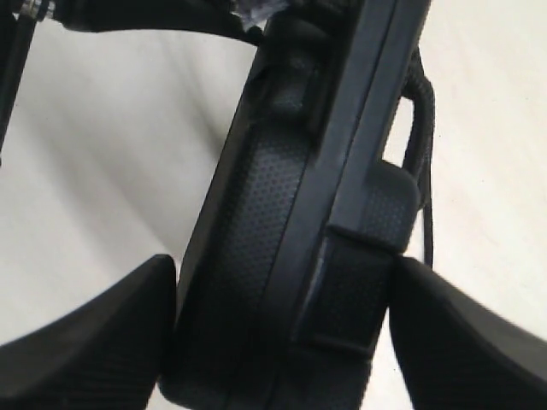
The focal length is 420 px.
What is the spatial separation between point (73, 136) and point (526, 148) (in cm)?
38.0

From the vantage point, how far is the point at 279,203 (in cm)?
10.4

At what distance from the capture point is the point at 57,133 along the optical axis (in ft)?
1.021

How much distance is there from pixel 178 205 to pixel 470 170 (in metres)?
0.251

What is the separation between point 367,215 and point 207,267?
0.042m

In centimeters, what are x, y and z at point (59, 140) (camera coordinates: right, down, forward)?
(-15.6, -3.5, 31.1)

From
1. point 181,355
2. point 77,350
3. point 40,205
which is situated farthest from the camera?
point 40,205

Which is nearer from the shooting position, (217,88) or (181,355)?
(181,355)

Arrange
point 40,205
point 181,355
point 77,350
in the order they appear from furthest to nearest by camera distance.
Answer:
1. point 40,205
2. point 181,355
3. point 77,350

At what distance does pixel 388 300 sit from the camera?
0.113m

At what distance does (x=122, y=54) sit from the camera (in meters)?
0.321

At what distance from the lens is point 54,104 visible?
31.1 centimetres

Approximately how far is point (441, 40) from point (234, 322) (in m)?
0.348

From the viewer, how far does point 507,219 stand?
0.375 meters

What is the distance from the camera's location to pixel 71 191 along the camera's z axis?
31.2 centimetres

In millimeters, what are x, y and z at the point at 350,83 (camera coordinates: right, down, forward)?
(20, -27, 107)

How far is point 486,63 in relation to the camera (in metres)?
0.376

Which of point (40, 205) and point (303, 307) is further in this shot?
point (40, 205)

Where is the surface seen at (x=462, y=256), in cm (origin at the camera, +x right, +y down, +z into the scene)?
(16.4, 5.9, 36.7)

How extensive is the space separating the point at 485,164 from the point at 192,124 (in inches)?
10.05

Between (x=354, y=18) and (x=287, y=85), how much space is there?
24 mm

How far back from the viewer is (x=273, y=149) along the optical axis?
104 mm

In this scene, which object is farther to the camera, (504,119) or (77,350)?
(504,119)
